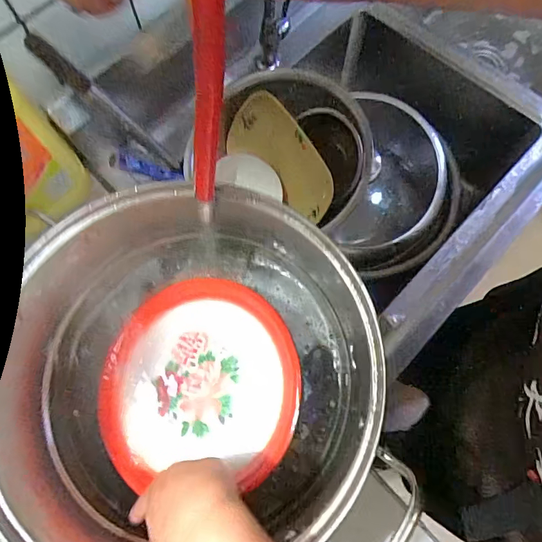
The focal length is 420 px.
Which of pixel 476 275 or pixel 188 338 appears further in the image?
pixel 476 275

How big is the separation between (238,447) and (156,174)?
0.395 m

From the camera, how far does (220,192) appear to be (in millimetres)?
410

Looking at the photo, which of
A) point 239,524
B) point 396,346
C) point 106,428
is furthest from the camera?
point 396,346

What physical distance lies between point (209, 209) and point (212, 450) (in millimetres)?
257

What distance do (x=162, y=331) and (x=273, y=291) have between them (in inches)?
5.65

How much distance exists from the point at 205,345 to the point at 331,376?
5.98 inches

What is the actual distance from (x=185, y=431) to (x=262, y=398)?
9.9cm

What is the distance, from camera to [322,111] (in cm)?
61.9

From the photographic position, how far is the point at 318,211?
643 mm

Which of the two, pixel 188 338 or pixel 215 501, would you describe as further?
pixel 188 338

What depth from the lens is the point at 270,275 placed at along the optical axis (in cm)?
52.2

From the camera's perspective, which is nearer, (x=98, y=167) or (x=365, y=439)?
(x=365, y=439)

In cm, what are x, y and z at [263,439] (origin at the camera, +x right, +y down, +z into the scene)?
(-0.8, 17.3, 42.8)

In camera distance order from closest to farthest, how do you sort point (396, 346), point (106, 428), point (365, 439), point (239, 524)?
point (239, 524) → point (365, 439) → point (106, 428) → point (396, 346)

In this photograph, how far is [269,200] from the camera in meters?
0.400

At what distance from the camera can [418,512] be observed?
1.052ft

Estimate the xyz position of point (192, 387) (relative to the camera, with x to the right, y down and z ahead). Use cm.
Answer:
(-9.0, 13.3, 47.9)

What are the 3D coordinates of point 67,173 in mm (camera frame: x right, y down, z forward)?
(-269, -129, 552)

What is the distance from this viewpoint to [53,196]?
0.556m

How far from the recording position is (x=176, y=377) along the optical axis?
1.605 feet

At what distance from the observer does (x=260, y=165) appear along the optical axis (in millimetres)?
675

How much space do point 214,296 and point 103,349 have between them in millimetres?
149
